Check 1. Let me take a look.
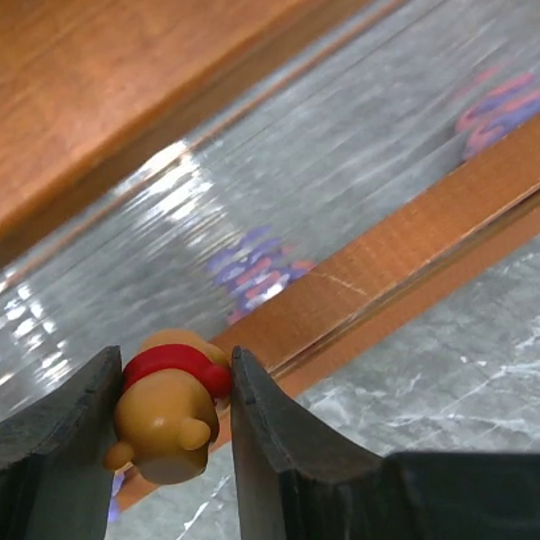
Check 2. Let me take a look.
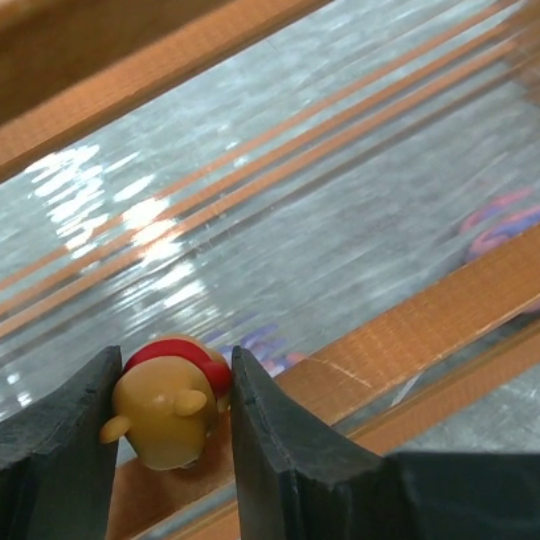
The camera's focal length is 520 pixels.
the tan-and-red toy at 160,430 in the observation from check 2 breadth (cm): 3
